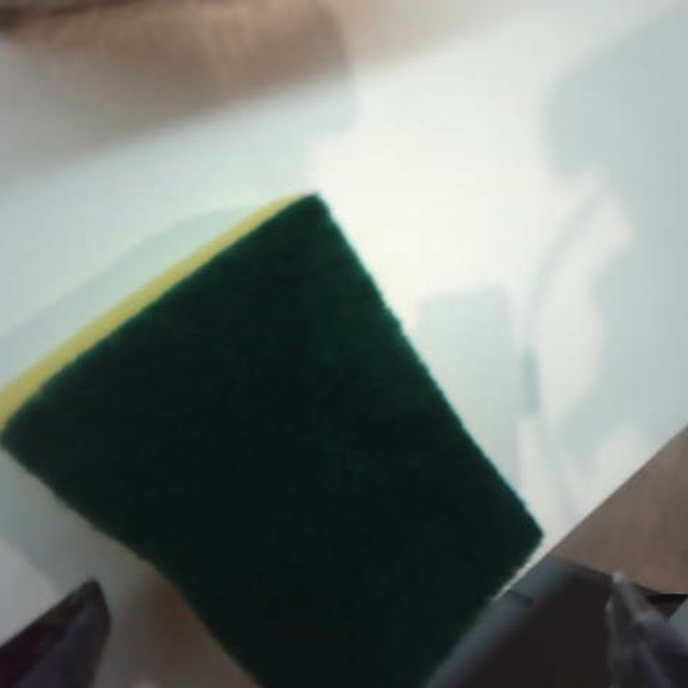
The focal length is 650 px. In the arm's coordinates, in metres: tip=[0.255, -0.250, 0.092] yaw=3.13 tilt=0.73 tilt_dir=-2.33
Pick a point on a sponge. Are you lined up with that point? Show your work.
Sponge: at (250, 423)
Where the gripper would land, going straight down: (268, 538)
Offset right in the picture ≈ -0.004 m
Offset up in the picture ≈ 0.022 m
Picture right, in the arm's axes = (cos(yaw), sin(yaw)) = (cos(3.13), sin(3.13)) = (-1.000, 0.012)
Picture up, in the arm's axes = (-sin(yaw), cos(yaw)) = (-0.012, -1.000)
Move = offset right × picture right + offset up × picture up = -0.004 × (-1.000, 0.012) + 0.022 × (-0.012, -1.000) = (0.004, -0.022) m
Goal = tip + move = (0.255, -0.250) + (0.004, -0.022) = (0.259, -0.272) m
Distance to move = √(0.004² + (-0.022)²) = 0.022 m
Lined up (within 0.02 m)? 0.022 ≥ 0.02, so no
